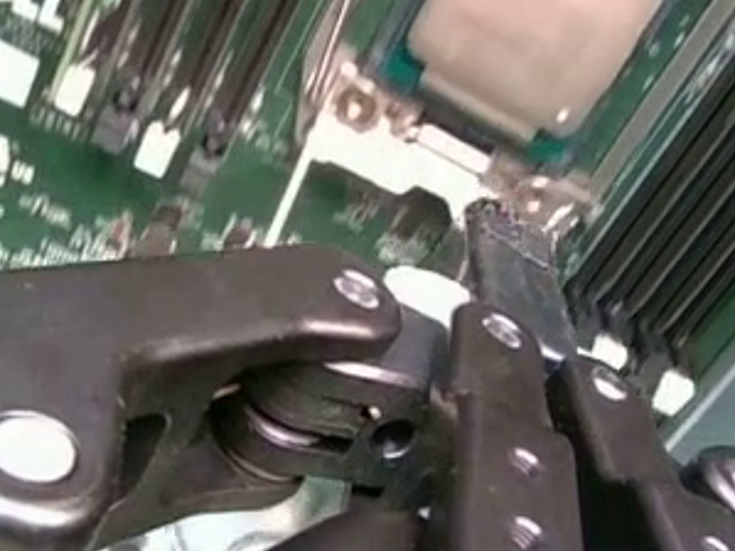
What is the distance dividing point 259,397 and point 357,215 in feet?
0.42

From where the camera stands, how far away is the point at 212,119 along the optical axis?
218mm

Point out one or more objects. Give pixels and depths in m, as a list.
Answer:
- seated chip (537, 11): 0.202 m

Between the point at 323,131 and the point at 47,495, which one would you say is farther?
the point at 323,131

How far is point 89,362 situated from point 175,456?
0.02 m

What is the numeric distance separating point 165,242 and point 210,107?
1.54 inches

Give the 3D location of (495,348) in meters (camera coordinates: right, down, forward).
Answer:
(0.016, 0.009, 0.119)

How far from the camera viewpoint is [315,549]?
8.1 centimetres

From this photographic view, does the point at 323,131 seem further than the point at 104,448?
Yes

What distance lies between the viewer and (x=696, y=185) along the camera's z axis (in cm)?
22.3

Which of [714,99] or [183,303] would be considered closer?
[183,303]

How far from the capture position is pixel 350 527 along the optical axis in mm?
85

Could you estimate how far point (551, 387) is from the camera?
0.13 m

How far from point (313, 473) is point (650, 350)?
140 millimetres

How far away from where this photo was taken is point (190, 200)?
23.5 centimetres

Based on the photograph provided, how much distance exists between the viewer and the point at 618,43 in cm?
20.5

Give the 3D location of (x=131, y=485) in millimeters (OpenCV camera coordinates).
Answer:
(-24, 21, 98)

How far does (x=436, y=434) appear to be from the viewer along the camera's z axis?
0.339ft
